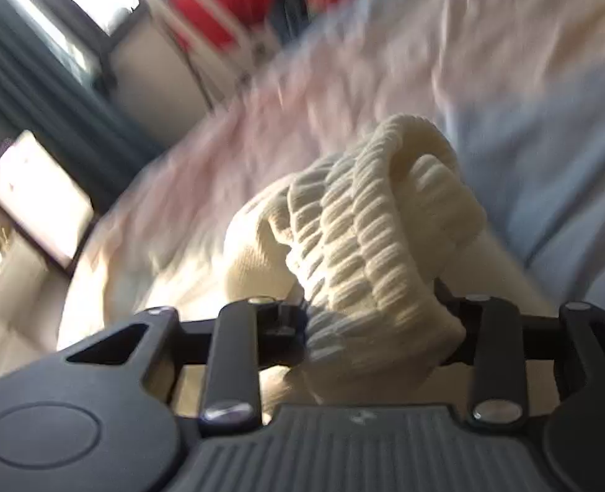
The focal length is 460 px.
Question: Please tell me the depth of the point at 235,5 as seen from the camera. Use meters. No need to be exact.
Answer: about 1.26 meters

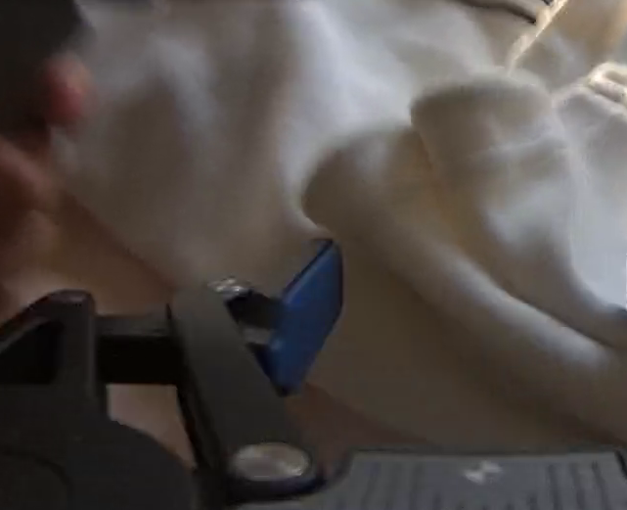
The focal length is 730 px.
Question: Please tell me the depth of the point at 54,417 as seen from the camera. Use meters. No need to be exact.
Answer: about 0.07 meters

